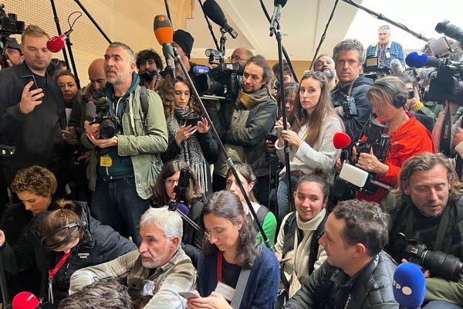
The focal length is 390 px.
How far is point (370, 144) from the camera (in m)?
1.778
